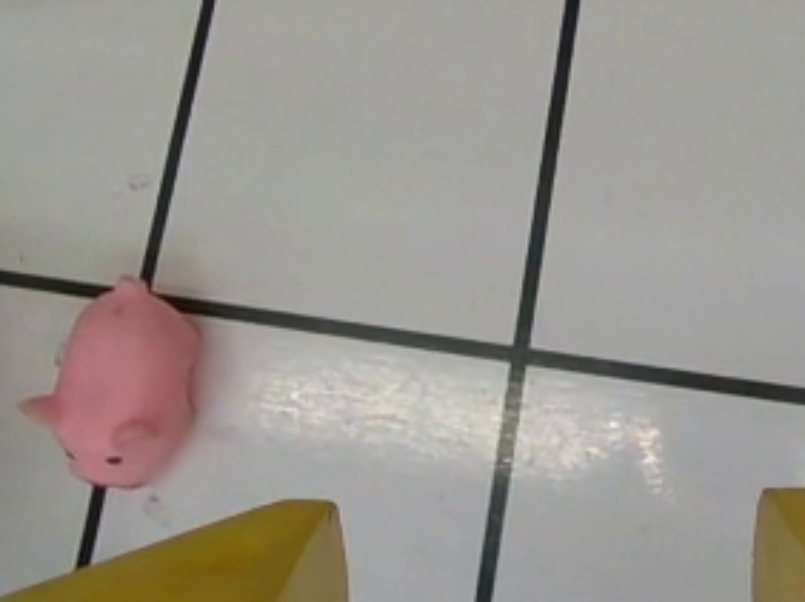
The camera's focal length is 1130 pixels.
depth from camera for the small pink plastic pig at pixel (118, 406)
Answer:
10.1 in.
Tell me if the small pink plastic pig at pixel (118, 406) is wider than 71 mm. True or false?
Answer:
False.
